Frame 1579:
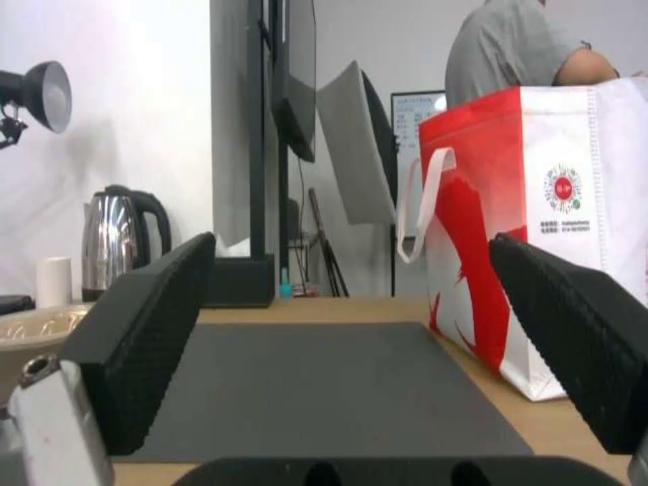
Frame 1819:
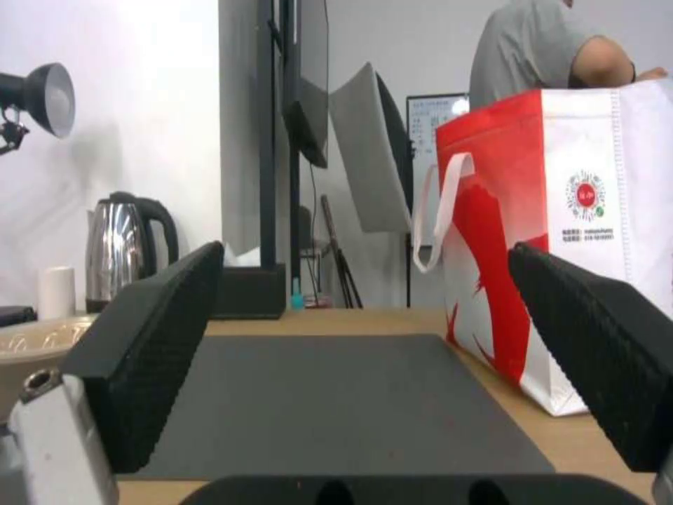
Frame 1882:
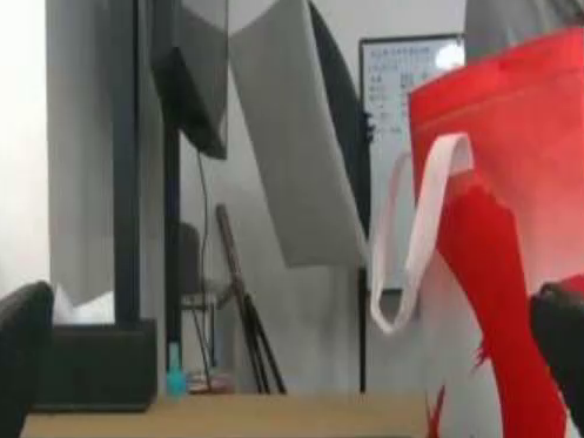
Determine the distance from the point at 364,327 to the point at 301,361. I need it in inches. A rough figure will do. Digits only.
21
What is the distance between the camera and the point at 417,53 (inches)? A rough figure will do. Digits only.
110
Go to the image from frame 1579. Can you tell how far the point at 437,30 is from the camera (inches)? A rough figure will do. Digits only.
111
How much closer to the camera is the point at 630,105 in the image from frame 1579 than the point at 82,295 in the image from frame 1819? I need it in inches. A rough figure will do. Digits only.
22
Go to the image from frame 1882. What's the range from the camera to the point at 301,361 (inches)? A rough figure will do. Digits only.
126
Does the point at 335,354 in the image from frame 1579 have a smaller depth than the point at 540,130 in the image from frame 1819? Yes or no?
no
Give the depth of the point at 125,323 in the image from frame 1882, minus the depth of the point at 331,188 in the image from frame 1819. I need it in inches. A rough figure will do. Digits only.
-91
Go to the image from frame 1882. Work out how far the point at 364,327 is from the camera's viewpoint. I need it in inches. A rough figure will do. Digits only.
111
